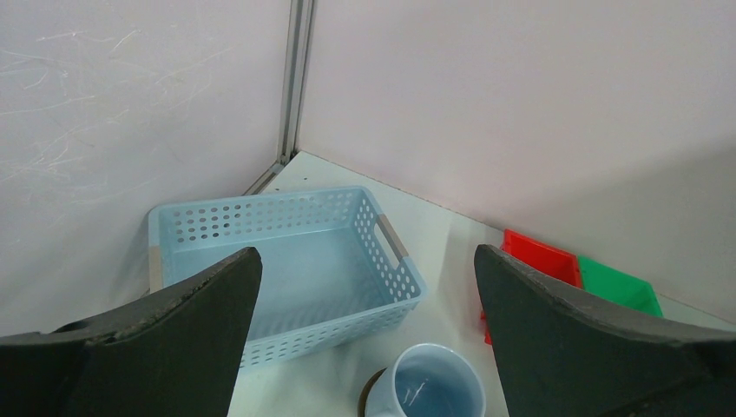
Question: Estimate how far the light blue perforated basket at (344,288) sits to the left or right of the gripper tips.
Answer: Left by 3.6cm.

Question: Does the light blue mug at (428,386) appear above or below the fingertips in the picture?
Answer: Below.

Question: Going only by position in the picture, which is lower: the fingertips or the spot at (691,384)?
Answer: The spot at (691,384).

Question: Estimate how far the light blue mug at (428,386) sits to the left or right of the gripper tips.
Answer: Right by 6.6cm.

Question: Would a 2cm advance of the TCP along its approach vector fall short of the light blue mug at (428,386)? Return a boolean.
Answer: True

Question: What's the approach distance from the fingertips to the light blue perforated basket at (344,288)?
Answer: 17.7cm.

